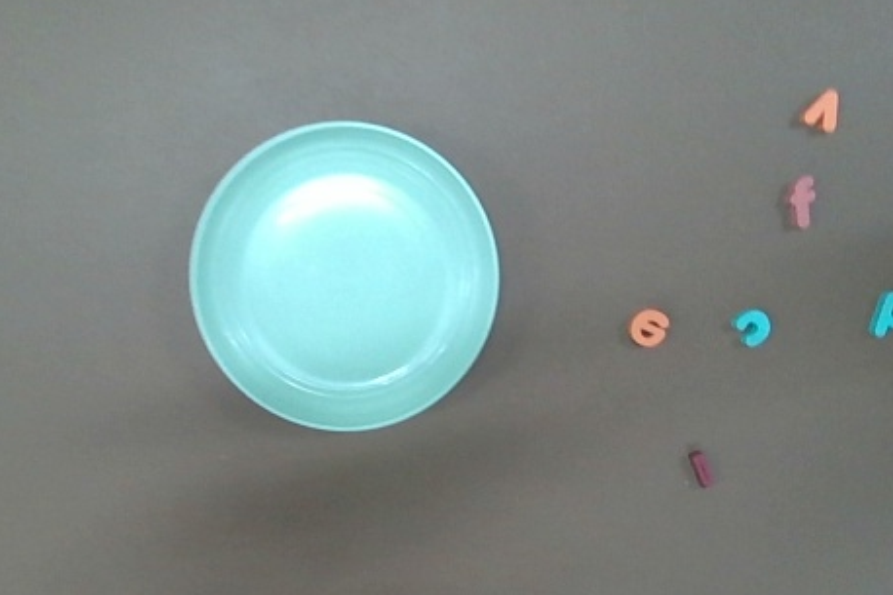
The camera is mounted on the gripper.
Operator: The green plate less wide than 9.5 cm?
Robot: No
